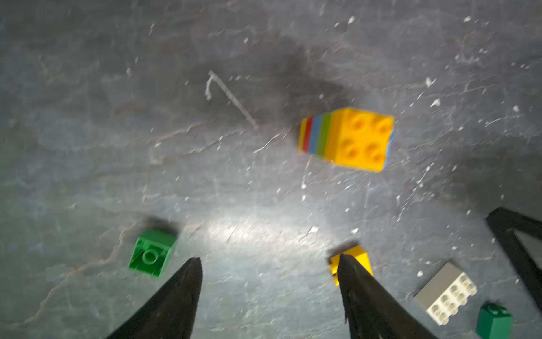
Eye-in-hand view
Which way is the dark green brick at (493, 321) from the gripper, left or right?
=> right
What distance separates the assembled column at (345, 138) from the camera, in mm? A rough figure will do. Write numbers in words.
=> one hundred twelve millimetres
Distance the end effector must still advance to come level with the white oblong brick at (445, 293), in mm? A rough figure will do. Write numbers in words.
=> seventy-six millimetres
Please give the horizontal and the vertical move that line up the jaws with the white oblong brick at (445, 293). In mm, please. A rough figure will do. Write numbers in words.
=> right by two hundred thirteen millimetres / down by one hundred fifty millimetres
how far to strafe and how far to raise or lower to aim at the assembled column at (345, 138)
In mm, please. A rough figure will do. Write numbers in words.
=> right by forty-five millimetres / up by forty-nine millimetres
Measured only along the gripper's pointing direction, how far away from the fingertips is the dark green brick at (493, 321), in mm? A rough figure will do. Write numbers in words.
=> seventy-two millimetres
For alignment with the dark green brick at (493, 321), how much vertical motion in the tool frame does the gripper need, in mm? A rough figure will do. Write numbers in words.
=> down by two hundred two millimetres
